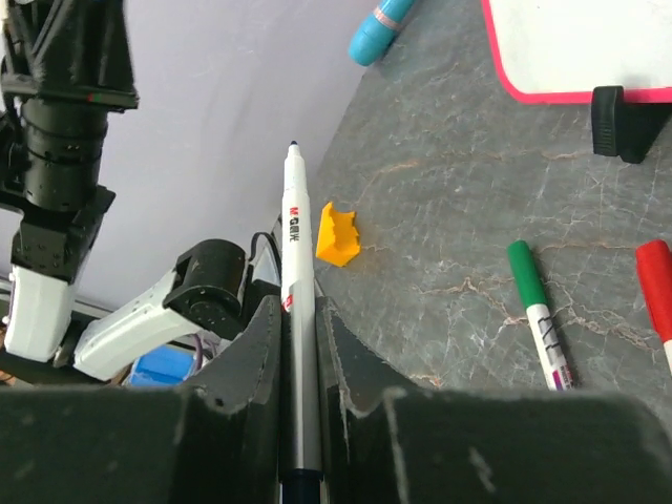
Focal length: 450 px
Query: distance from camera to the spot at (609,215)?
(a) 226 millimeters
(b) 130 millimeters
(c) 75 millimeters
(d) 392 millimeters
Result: (a)
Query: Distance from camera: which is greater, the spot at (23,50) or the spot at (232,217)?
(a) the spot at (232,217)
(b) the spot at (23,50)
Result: (a)
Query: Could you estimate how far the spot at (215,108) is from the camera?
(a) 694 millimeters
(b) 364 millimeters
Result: (a)
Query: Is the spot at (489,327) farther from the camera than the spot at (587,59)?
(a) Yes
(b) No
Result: (a)
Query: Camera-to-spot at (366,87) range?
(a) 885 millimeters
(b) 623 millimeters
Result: (b)
